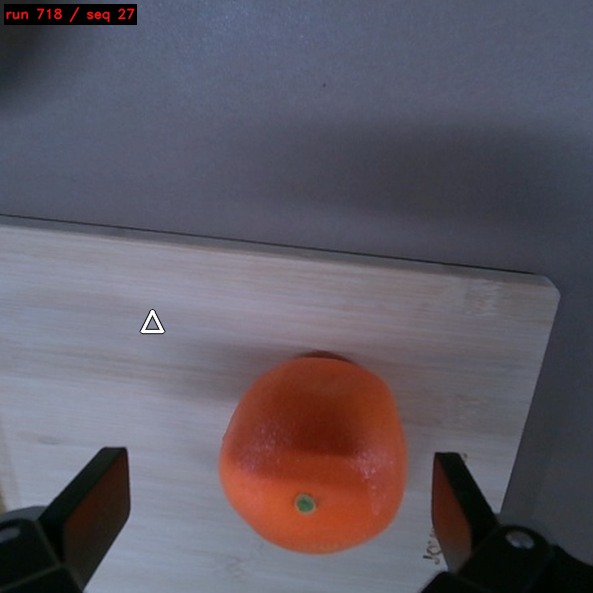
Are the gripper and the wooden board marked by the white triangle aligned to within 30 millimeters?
no

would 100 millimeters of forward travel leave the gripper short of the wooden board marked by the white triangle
no

